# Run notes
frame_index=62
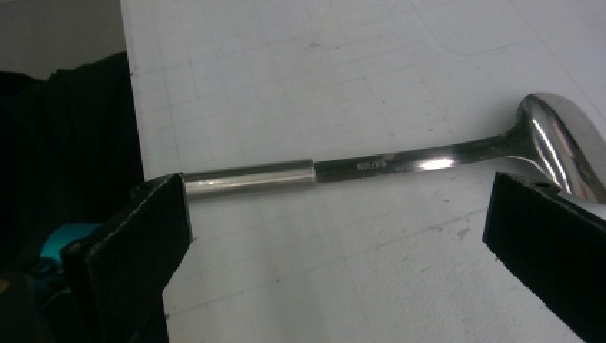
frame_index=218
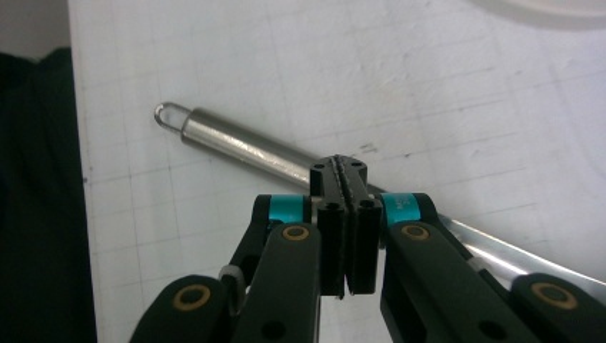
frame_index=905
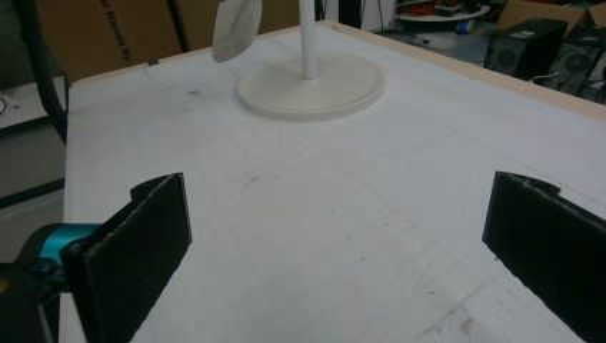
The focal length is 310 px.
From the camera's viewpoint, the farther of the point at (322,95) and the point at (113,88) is the point at (113,88).
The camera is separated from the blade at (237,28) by 34.5 centimeters.
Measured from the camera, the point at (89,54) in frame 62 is 110.4 centimeters away.
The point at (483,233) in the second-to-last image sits 16.0 centimeters from the camera.
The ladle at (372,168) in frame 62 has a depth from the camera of 22.2 centimeters.
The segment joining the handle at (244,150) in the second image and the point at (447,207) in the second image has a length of 11.2 centimeters.
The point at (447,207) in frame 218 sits 16.3 centimeters from the camera.
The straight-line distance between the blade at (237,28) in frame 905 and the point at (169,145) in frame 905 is 15.3 centimeters.
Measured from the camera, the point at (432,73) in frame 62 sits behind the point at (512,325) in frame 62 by 7.5 centimeters.
